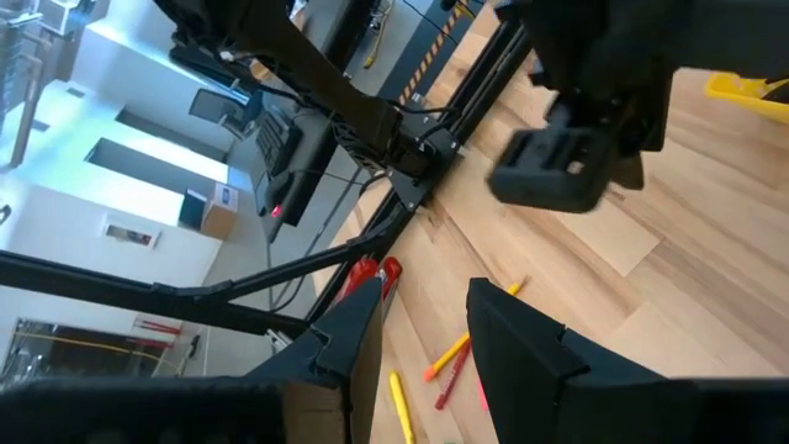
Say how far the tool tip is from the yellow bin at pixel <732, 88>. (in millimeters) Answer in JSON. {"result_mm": 308}
